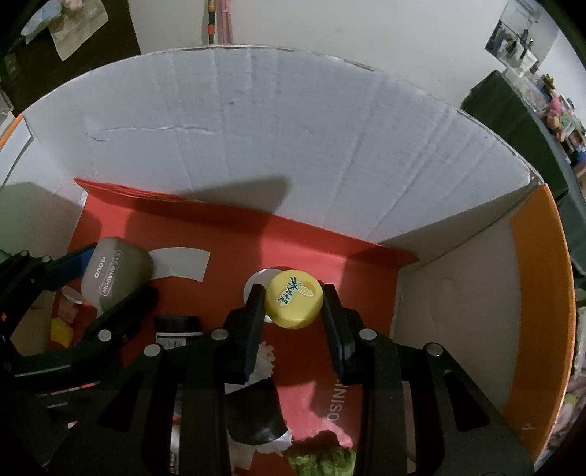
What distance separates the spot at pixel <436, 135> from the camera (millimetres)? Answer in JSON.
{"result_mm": 67}

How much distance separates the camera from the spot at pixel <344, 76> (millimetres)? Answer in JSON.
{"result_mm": 60}

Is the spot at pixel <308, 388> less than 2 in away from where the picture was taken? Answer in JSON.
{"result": false}

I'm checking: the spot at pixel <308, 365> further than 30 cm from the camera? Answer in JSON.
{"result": false}

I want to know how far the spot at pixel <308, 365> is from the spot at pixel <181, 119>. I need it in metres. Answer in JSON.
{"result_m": 0.152}

